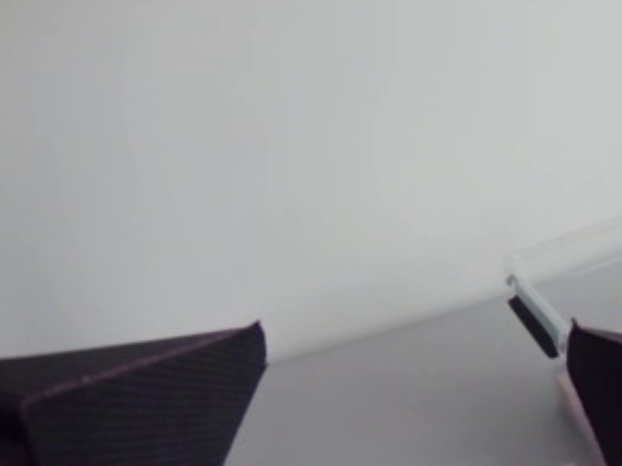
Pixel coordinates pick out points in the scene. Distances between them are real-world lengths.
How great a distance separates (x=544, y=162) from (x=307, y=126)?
0.359 meters

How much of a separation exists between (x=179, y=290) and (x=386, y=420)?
1.313 feet

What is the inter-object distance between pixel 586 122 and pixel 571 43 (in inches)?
4.97

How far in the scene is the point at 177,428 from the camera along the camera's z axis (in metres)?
0.072

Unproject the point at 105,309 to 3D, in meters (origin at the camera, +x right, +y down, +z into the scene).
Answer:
(-0.371, 0.135, 0.801)

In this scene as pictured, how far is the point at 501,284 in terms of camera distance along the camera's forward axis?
0.724 metres

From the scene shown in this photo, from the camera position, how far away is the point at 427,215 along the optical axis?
70.3 centimetres

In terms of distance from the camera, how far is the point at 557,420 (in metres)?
0.428

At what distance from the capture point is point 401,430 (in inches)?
20.38

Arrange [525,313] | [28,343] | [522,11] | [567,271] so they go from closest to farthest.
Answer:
[525,313], [567,271], [522,11], [28,343]

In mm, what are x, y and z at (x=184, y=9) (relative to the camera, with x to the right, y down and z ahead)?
(-201, -323, 647)

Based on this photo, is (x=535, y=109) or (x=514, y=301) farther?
(x=535, y=109)

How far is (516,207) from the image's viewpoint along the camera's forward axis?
2.251ft

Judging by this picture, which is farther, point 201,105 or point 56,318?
point 56,318

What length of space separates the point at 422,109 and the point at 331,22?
182mm

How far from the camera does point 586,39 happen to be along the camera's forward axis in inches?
23.64

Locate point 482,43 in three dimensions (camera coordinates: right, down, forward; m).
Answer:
(0.238, -0.274, 0.622)

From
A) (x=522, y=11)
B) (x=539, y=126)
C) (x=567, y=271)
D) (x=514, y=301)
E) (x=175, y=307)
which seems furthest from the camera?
(x=175, y=307)

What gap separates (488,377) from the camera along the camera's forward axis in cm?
54.4

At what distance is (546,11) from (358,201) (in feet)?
1.324

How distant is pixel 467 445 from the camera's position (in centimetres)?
45.2

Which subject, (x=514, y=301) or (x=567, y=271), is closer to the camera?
(x=514, y=301)

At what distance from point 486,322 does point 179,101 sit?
1.838 feet
